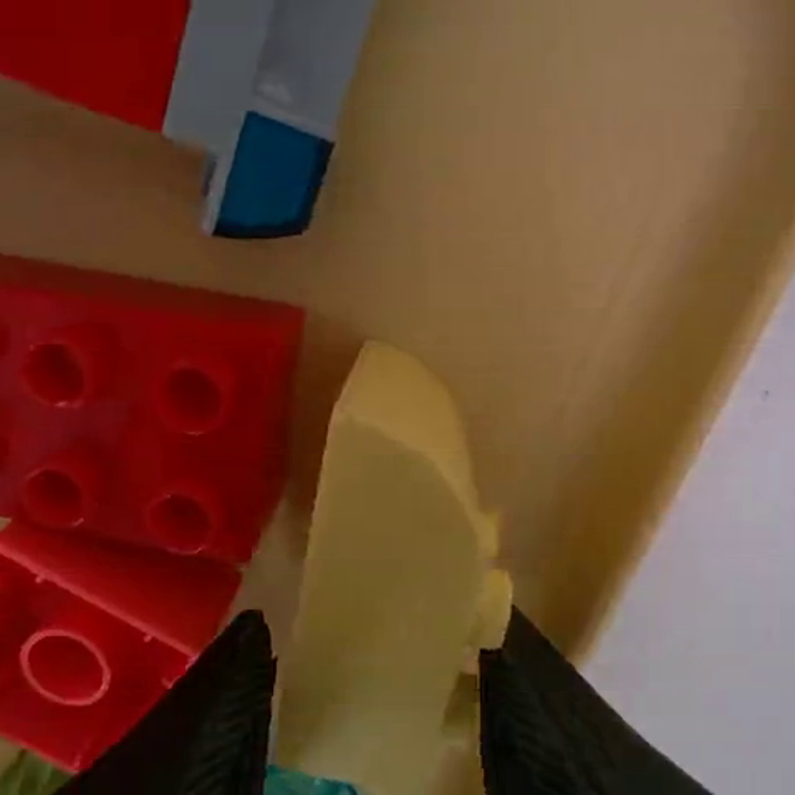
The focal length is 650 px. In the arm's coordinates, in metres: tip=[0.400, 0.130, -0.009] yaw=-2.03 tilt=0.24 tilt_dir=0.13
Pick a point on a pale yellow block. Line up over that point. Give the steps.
Pale yellow block: at (391, 563)
Going straight down, the gripper lands at: (375, 638)
Offset right in the picture ~ 0.004 m
Offset up in the picture ~ 0.021 m
Picture right, in the arm's axes = (cos(yaw), sin(yaw)) = (cos(-2.03), sin(-2.03)) = (-0.443, -0.896)
Picture up, in the arm's axes = (-sin(yaw), cos(yaw)) = (0.896, -0.443)
Move = offset right * picture right + offset up * picture up = 0.004 * (-0.443, -0.896) + 0.021 * (0.896, -0.443) = (0.017, -0.013) m
Target = tip + move = (0.400, 0.130) + (0.017, -0.013) = (0.417, 0.117) m
Distance to move = sqrt(0.017**2 + (-0.013)**2) = 0.021 m
Lined up already (within 0.02 m)? 0.021 >= 0.02, so no
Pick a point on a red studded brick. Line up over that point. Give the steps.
Red studded brick: at (62, 398)
Going straight down, the gripper lands at: (375, 638)
Offset right in the picture ~ -0.037 m
Offset up in the picture ~ 0.038 m
Picture right, in the arm's axes = (cos(yaw), sin(yaw)) = (cos(-2.03), sin(-2.03)) = (-0.443, -0.896)
Picture up, in the arm's axes = (-sin(yaw), cos(yaw)) = (0.896, -0.443)
Move = offset right * picture right + offset up * picture up = -0.037 * (-0.443, -0.896) + 0.038 * (0.896, -0.443) = (0.050, 0.016) m
Target = tip + move = (0.400, 0.130) + (0.050, 0.016) = (0.450, 0.146) m
Distance to move = sqrt(0.050**2 + 0.016**2) = 0.052 m
Lined up already (within 0.02 m)? 0.052 >= 0.02, so no
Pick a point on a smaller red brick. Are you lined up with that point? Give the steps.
Smaller red brick: at (78, 653)
Going straight down, the gripper lands at: (375, 638)
Offset right in the picture ~ -0.042 m
Offset up in the picture ~ -0.001 m
Picture right, in the arm's axes = (cos(yaw), sin(yaw)) = (cos(-2.03), sin(-2.03)) = (-0.443, -0.896)
Picture up, in the arm's axes = (-sin(yaw), cos(yaw)) = (0.896, -0.443)
Move = offset right * picture right + offset up * picture up = -0.042 * (-0.443, -0.896) + (-0.001) * (0.896, -0.443) = (0.018, 0.038) m
Target = tip + move = (0.400, 0.130) + (0.018, 0.038) = (0.418, 0.168) m
Distance to move = sqrt(0.018**2 + 0.038**2) = 0.042 m
Lined up (within 0.02 m)? 0.042 >= 0.02, so no
